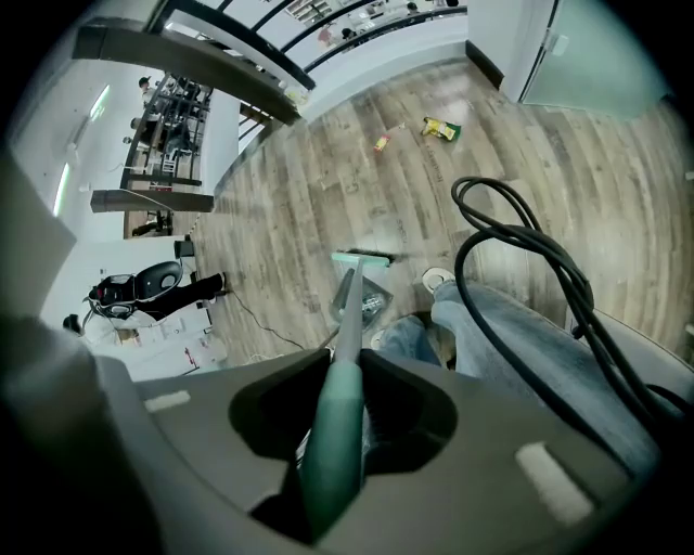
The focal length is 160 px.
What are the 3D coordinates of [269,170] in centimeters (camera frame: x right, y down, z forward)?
(-57.1, -74.6, 102.9)

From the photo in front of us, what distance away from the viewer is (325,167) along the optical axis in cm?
81.9

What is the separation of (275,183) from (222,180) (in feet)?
3.340

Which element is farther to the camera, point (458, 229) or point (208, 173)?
point (208, 173)

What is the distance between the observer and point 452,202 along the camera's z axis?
579mm

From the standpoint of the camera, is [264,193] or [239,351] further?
[239,351]

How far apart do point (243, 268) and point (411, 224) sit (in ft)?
4.616

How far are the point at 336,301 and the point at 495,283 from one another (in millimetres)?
777

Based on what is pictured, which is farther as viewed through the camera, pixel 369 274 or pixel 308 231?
pixel 308 231

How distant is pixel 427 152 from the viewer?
58.1 cm

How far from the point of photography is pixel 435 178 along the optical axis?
59.2 centimetres

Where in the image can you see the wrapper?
(440, 128)

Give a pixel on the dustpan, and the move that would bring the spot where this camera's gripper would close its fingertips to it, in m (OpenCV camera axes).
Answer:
(372,305), offset (0.133, 0.112, 0.708)

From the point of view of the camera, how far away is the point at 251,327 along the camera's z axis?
1.461m

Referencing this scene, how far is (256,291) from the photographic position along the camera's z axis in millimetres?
1294

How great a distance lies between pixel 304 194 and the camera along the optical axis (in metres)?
0.914

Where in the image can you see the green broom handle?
(338, 390)

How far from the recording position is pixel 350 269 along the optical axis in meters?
0.846

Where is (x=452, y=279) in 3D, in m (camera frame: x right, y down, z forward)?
(0.430, 0.028, 0.605)

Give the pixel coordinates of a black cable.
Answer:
(530, 240)

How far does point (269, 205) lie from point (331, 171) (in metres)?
0.542
